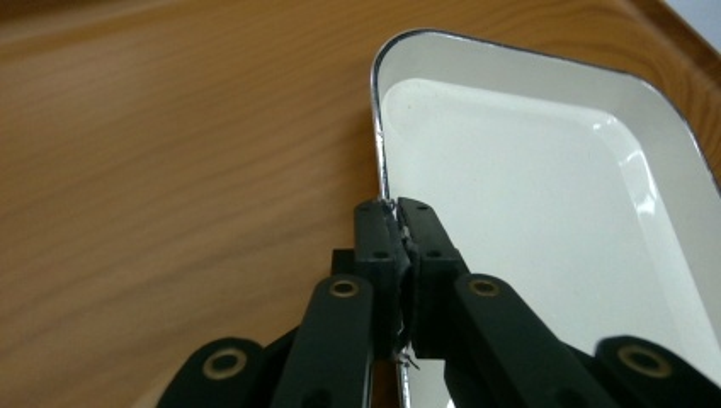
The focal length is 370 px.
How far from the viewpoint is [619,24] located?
0.223m

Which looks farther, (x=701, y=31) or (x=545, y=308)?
(x=701, y=31)

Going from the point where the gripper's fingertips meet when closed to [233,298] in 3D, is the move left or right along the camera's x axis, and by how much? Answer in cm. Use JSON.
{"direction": "left", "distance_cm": 4.8}

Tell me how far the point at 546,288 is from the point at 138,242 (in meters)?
0.135

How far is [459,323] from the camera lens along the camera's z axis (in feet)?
0.213

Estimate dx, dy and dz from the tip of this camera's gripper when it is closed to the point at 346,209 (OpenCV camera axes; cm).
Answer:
(-1.5, -0.5, 1.9)

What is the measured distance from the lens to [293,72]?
0.493 feet

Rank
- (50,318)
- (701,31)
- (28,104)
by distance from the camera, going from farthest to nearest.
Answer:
(701,31)
(28,104)
(50,318)

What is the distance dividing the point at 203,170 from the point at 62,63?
2.46 inches

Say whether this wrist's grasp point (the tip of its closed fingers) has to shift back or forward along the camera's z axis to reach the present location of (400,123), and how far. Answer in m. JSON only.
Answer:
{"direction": "forward", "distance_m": 0.027}

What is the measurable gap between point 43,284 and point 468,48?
15.6 centimetres

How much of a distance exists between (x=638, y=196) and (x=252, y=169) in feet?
0.555

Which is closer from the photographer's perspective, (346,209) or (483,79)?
(346,209)

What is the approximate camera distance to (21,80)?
121 mm

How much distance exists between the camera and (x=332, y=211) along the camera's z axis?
0.131m

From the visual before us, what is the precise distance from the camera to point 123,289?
10.5 centimetres

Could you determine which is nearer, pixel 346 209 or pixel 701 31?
pixel 346 209

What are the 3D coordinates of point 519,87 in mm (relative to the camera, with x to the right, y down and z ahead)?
(71, -52, 164)

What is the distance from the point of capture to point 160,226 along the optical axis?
11.5 cm

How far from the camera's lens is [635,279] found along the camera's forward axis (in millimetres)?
146

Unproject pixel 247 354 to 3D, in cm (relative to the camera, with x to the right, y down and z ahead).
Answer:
(-1.8, 2.4, 5.8)

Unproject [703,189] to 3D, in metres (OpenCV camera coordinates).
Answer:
(0.142, -0.006, 0.151)

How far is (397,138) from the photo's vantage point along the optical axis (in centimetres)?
13.7

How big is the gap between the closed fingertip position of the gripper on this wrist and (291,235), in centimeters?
3.4

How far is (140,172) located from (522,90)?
15.7 centimetres

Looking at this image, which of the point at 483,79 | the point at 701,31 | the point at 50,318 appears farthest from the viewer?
the point at 701,31

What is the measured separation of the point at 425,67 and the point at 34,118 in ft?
0.446
